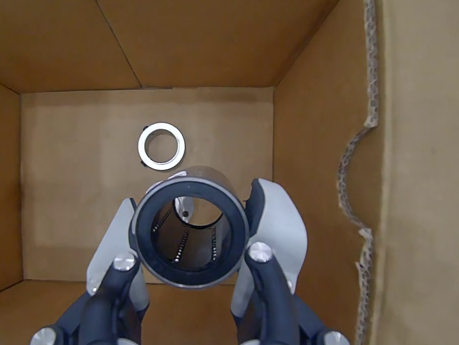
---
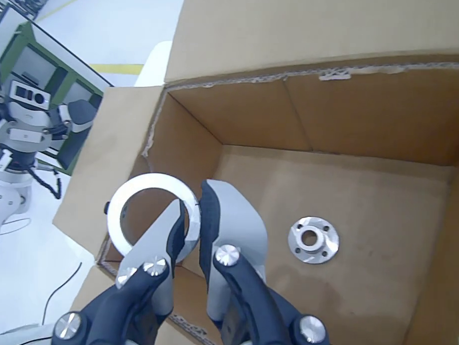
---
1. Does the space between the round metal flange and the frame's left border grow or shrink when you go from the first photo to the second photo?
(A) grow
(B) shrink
(A)
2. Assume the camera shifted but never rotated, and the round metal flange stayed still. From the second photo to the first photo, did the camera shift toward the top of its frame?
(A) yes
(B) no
(B)
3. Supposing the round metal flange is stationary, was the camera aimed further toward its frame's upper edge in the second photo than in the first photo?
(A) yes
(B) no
(A)
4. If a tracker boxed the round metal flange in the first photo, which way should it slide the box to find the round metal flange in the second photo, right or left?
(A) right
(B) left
(A)
